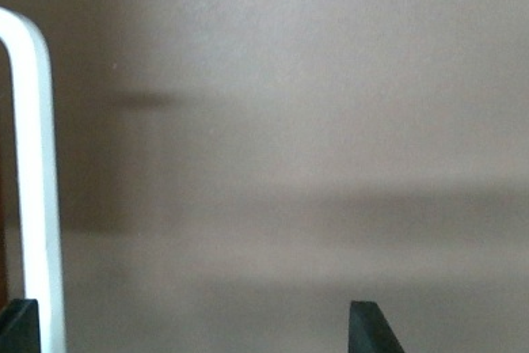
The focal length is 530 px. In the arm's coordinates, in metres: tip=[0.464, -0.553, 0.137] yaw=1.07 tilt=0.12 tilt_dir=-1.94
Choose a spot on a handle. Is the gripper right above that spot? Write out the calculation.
Handle: pixel (25, 44)
Spot straight below the gripper: (241, 195)
Error right in the picture ≈ -0.051 m
Error up in the picture ≈ 0.085 m
Picture right, in the arm's axes = (cos(yaw), sin(yaw)) = (cos(1.07), sin(1.07)) = (0.480, 0.877)
Picture up, in the arm's axes = (-sin(yaw), cos(yaw)) = (-0.877, 0.480)
Move = error right * picture right + error up * picture up = -0.051 * (0.480, 0.877) + 0.085 * (-0.877, 0.480) = (-0.099, -0.004) m
Goal = tip + move = (0.464, -0.553) + (-0.099, -0.004) = (0.365, -0.557) m
Distance to move = sqrt((-0.099)^2 + (-0.004)^2) = 0.099 m
Lined up (within 0.02 m)? 0.099 >= 0.02, so no
